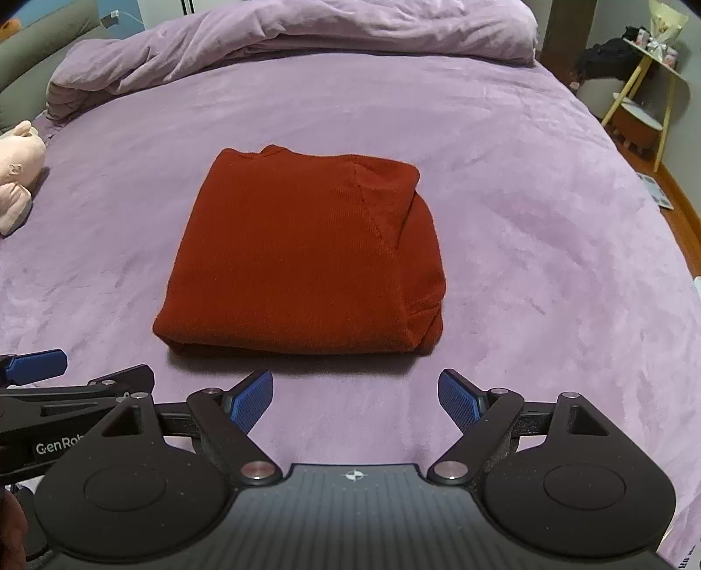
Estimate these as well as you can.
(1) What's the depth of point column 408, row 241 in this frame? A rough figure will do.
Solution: 26cm
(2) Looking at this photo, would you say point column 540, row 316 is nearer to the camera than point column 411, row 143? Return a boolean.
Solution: true
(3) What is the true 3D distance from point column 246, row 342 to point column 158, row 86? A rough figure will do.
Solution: 92cm
